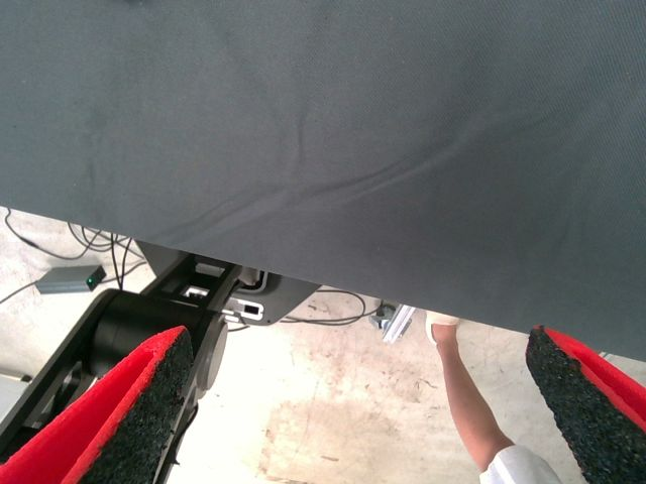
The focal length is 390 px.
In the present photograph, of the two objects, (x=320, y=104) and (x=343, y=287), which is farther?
(x=343, y=287)

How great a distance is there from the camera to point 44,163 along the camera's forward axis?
0.746 feet

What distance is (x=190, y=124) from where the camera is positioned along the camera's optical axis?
0.208 meters

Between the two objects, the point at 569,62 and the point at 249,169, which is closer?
the point at 569,62

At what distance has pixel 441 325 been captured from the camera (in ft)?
4.692

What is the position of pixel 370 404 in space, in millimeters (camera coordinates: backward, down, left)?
(-1840, 739, -215)

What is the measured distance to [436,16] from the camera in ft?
0.562

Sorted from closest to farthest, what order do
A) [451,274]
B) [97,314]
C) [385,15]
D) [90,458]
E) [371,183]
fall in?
[90,458] → [385,15] → [371,183] → [451,274] → [97,314]

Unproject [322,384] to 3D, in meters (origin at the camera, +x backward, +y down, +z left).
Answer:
(-1.788, 0.624, 0.014)

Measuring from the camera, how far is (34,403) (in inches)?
16.36

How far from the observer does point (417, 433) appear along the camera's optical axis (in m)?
1.936

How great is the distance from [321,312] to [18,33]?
54.99 inches

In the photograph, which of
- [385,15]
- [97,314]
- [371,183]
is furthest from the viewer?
[97,314]

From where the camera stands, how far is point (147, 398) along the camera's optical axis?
0.246 feet

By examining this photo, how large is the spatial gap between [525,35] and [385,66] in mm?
63

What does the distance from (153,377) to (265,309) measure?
99.7cm

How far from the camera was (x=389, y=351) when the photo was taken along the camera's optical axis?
1.629 meters

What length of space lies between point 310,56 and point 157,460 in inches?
6.84

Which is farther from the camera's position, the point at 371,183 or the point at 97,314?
the point at 97,314

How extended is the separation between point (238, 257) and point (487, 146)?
0.161 metres

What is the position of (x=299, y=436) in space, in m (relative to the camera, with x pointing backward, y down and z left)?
(-2.042, 0.987, 0.138)

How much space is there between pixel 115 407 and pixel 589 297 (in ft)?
0.894

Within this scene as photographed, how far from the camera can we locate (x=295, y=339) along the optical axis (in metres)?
1.631
